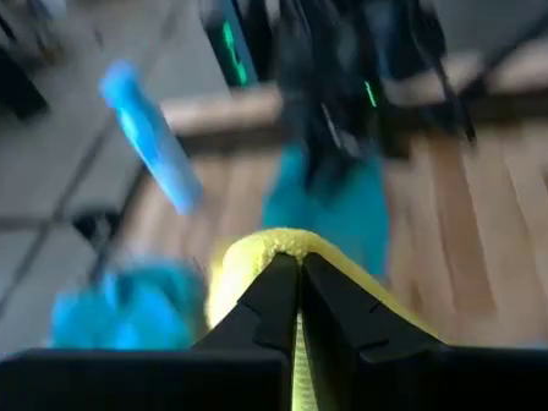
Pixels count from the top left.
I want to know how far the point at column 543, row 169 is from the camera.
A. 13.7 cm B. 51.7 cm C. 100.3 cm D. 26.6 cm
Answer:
B.
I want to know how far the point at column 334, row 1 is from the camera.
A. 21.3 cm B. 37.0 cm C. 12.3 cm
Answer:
B.
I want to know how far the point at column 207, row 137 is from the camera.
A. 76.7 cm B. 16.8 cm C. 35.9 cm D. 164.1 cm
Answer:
A.
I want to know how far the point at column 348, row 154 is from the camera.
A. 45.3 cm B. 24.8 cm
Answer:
A.
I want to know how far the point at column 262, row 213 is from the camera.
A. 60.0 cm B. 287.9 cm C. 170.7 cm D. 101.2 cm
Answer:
A.
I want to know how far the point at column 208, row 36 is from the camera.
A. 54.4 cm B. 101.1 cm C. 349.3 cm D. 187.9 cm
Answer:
D.
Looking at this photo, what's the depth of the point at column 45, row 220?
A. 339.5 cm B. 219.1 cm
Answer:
B.
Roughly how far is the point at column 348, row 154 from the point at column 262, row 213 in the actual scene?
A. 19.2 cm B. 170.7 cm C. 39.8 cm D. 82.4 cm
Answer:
A.
